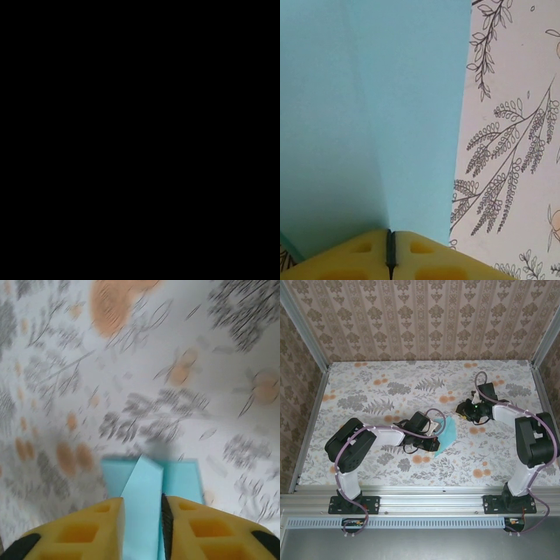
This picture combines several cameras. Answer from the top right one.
distance left right from fingers to the paper at pixel (x=319, y=71)?
The off-center distance of the paper at pixel (x=319, y=71) from the gripper centerline is 1.7 cm left.

Estimate depth: the paper at pixel (x=319, y=71).
From the lens, the paper at pixel (x=319, y=71) is about 7.9 cm away.

In the wrist camera's image, what's the vertical gap between the paper at pixel (x=319, y=71) and the gripper's pointing direction?
For the arm to point straight at the paper at pixel (x=319, y=71), its up/down shift in the gripper's own frame is 4.8 cm up.

